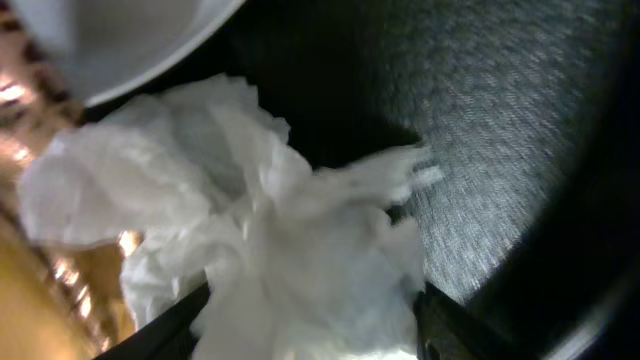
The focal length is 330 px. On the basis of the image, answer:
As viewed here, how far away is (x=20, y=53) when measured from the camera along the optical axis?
3.23 inches

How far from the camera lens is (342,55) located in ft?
0.28

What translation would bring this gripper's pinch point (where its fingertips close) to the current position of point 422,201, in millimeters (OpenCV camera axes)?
(32, -28, 2)

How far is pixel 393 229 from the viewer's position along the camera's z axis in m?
0.09

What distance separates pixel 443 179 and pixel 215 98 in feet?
0.22

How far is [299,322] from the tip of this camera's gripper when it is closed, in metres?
0.02

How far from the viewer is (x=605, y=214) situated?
9.0 centimetres

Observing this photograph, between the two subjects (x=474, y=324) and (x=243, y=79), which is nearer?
(x=474, y=324)

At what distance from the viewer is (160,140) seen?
0.08 meters

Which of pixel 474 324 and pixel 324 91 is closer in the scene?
pixel 474 324

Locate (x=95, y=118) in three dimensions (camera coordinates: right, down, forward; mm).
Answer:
(-63, -17, 92)

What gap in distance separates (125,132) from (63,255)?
0.05 meters

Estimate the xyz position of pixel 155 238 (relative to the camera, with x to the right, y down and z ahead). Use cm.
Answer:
(-4.2, 1.5, 8.4)

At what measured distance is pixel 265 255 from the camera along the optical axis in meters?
0.08

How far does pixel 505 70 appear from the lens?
0.265ft

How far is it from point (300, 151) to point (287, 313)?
0.04 m

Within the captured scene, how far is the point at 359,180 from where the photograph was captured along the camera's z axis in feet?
0.28

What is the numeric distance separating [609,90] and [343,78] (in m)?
0.07

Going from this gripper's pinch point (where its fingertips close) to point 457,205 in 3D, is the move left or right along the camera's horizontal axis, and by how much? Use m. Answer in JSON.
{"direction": "right", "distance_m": 0.042}

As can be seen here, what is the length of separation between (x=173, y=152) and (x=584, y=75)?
0.336ft

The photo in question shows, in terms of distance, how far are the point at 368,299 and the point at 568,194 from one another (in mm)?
64

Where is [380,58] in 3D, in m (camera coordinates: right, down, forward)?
(0.016, -0.031, 0.083)

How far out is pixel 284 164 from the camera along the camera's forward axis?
0.270 ft
